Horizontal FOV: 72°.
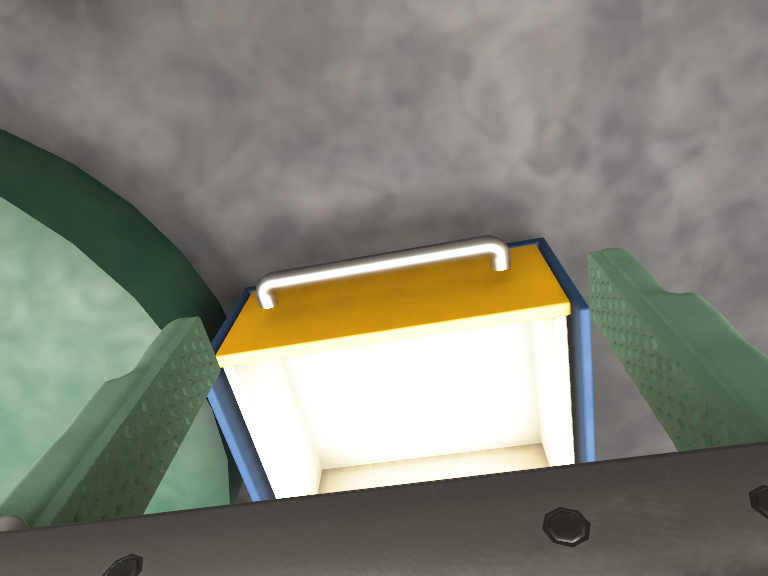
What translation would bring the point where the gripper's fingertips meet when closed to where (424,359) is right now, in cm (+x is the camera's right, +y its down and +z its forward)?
(2.7, 4.4, 23.1)

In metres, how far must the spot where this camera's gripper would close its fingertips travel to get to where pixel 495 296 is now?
0.150

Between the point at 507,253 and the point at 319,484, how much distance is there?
0.250 metres

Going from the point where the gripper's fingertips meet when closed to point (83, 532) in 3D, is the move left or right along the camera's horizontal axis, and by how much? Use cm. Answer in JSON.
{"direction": "left", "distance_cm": 4.1}

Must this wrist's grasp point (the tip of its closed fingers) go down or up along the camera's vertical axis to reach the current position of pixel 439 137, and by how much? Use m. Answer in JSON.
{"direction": "up", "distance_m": 0.100}

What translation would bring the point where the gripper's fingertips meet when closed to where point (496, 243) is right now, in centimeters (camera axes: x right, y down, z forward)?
(6.0, -3.3, 13.9)

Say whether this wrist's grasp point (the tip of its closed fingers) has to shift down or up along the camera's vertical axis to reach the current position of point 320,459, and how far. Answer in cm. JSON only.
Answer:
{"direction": "down", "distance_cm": 13.3}

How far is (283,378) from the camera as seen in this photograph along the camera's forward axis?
0.379 m

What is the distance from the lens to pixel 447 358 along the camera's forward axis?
382 mm

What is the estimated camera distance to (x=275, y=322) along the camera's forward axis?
31.6 cm

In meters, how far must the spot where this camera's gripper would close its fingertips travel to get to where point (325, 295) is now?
0.188

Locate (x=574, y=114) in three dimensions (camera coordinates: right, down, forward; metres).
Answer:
(0.114, -0.104, 0.313)

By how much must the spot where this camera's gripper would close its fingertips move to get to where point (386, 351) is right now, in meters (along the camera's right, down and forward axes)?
(0.000, 0.038, 0.229)

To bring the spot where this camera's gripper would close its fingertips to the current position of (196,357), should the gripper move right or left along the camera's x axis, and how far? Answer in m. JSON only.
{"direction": "left", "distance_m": 0.055}

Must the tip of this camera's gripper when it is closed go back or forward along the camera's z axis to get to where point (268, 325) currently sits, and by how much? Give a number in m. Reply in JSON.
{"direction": "forward", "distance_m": 0.162}

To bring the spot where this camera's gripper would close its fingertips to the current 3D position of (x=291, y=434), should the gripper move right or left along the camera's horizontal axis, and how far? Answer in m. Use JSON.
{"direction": "left", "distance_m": 0.069}

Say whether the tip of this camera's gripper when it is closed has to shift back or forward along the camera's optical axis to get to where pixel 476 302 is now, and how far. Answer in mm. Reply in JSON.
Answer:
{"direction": "forward", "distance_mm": 136}

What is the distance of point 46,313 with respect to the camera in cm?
29.0

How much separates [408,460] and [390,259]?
0.202 m

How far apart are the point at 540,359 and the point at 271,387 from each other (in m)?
0.181
